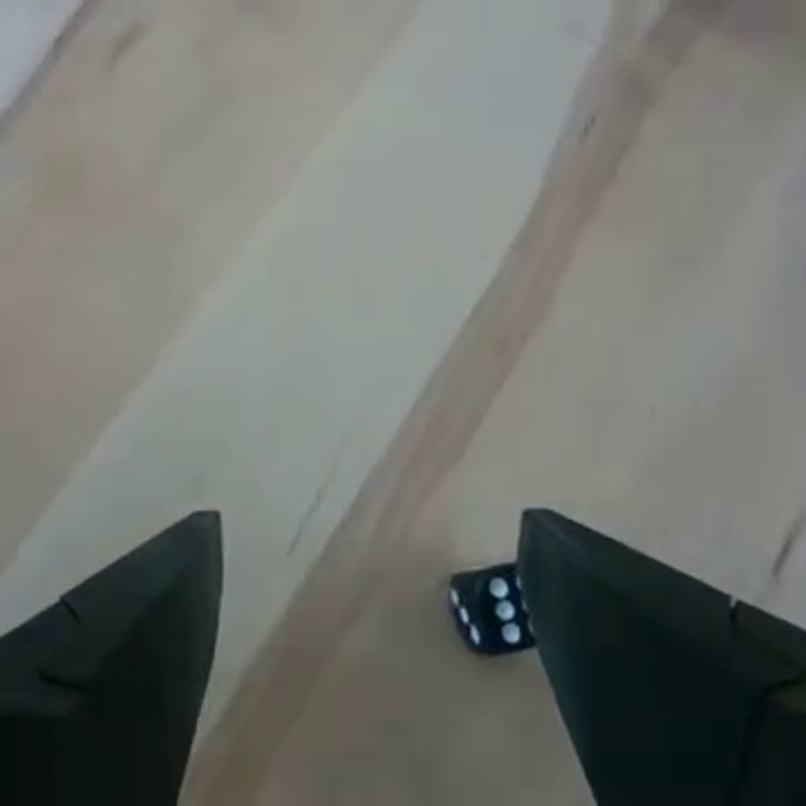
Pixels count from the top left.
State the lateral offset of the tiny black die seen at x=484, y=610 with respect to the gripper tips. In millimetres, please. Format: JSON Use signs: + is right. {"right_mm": 17}
